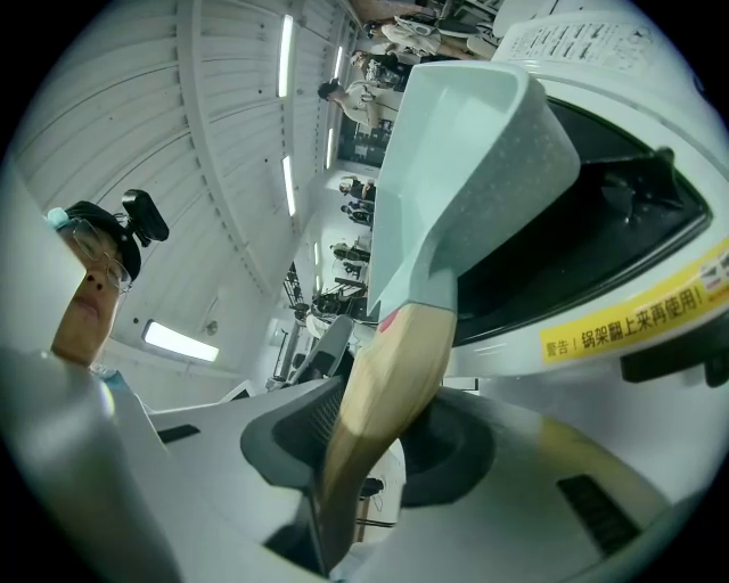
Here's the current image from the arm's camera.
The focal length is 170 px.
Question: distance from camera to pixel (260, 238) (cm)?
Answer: Depth: 325.4 centimetres.

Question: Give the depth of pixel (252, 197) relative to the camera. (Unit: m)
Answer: I'd estimate 2.566 metres.

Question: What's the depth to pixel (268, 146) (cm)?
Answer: Looks like 236.7 centimetres.

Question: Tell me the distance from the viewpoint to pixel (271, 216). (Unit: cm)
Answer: I'd estimate 347.1 centimetres.

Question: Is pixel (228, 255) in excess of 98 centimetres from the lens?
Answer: Yes.

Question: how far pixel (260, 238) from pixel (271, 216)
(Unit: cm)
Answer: About 63.0 centimetres, straight-line.

